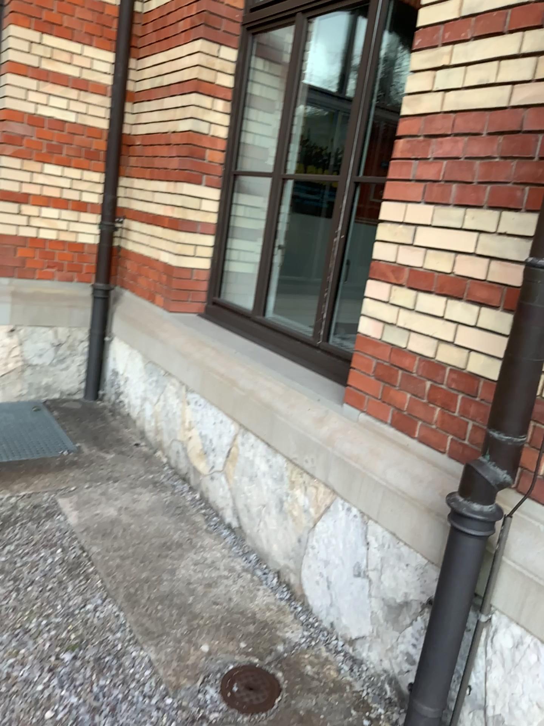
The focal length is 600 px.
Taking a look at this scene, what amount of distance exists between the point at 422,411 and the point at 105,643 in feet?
4.44

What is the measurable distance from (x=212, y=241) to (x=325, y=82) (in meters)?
1.23

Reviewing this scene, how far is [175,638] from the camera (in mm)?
2127

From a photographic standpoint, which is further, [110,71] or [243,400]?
[110,71]

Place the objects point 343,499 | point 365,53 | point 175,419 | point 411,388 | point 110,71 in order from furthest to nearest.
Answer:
point 110,71, point 175,419, point 365,53, point 343,499, point 411,388

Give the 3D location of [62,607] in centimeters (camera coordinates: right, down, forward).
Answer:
(-77, 93, 223)

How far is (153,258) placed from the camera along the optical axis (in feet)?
13.3

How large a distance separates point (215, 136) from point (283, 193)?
26.4 inches

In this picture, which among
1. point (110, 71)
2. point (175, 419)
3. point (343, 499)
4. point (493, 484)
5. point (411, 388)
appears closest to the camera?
point (493, 484)

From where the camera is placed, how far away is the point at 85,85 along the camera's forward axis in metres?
3.99

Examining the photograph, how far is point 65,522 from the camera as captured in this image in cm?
279

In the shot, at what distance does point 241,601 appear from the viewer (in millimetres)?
2383

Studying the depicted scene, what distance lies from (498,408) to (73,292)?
10.8ft

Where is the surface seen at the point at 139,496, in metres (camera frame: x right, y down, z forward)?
(-0.68, 0.73, 3.10)

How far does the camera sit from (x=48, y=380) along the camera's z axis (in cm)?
428

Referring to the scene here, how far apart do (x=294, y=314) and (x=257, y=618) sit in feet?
5.06

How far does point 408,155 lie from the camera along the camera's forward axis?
83.2 inches

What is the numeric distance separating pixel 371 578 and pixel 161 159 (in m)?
2.95

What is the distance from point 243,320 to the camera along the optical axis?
3.51 metres

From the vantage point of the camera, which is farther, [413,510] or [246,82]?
[246,82]

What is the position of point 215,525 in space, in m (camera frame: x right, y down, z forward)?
(-0.27, 0.82, 2.93)

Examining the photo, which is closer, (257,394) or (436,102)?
(436,102)

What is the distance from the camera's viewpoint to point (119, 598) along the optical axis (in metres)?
2.30
